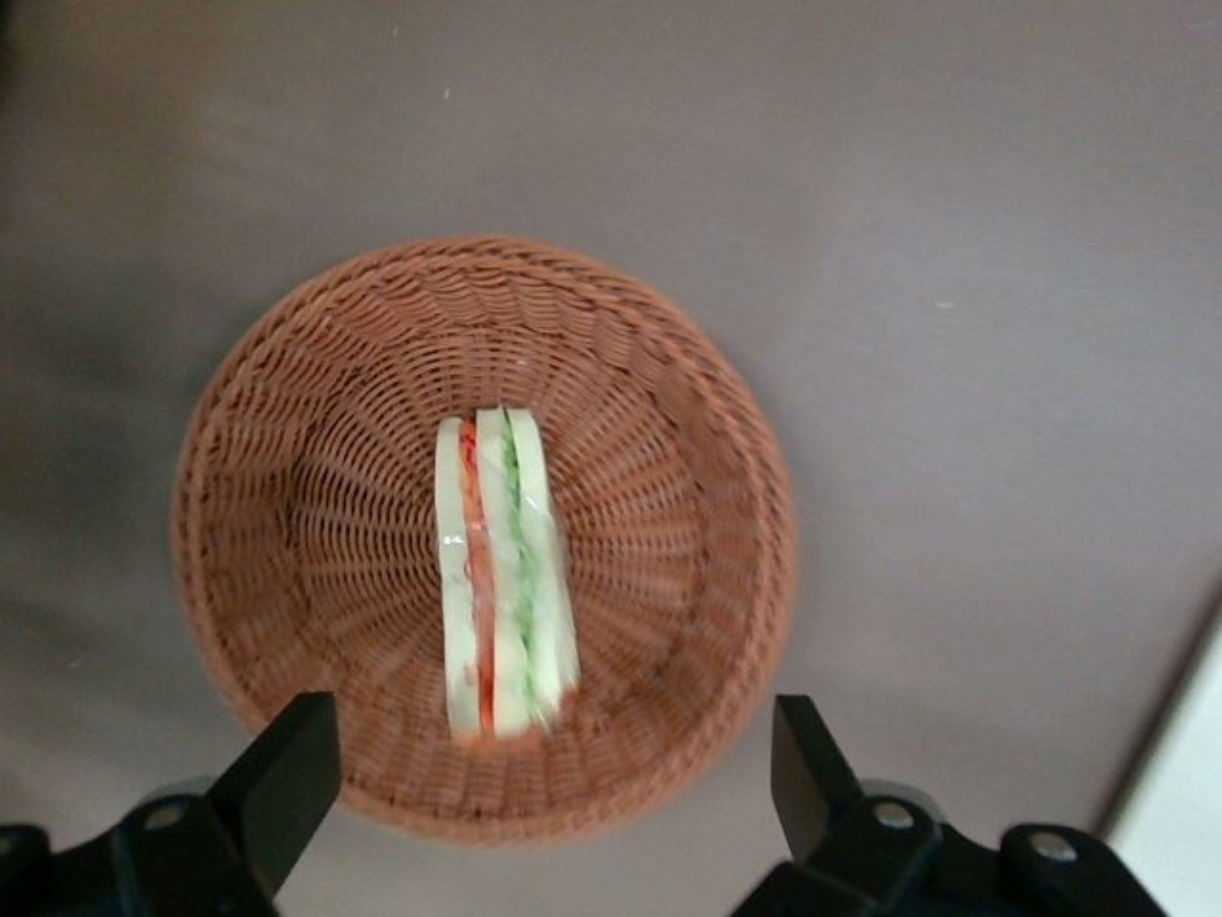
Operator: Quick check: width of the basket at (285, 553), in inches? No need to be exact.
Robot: 11 in wide.
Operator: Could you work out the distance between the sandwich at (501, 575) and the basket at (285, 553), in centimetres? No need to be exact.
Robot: They're about 15 cm apart.
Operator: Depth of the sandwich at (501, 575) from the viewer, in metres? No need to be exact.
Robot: Approximately 0.30 m.
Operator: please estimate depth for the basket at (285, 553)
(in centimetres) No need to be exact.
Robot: 39 cm, roughly.
